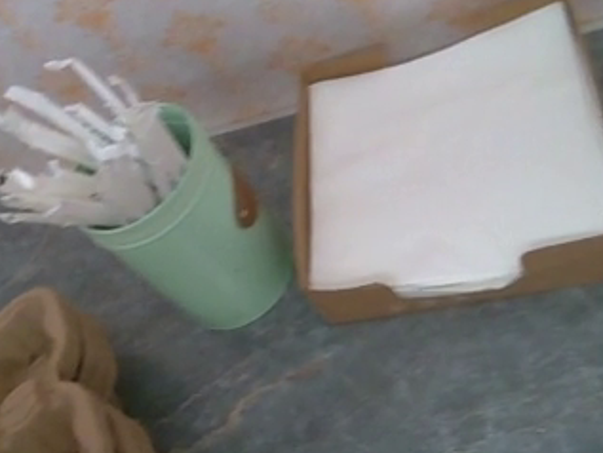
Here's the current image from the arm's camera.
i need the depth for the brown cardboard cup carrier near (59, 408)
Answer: Approximately 48.7cm
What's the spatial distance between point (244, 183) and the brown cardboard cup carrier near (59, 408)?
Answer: Approximately 20.3cm
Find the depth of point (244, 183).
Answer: Approximately 53.8cm
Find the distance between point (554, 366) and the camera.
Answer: Approximately 47.5cm
